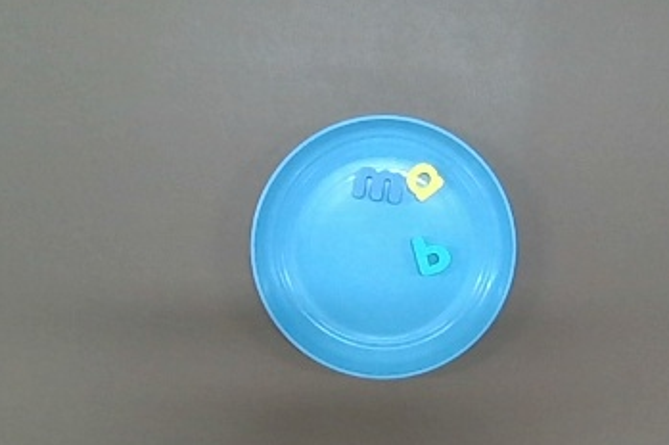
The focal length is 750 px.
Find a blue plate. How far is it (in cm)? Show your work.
Position in the image: (384, 223)
Edges: (252, 247), (514, 247)
Apparent size = 514 - 252 = 262 px
True size ≈ 19.6 cm
Depth = focal length × true size / apparent size = 750 × 19.6 / 262 = 56.1 cm
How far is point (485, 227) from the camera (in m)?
0.563
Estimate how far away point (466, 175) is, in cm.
55.6
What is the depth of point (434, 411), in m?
0.599
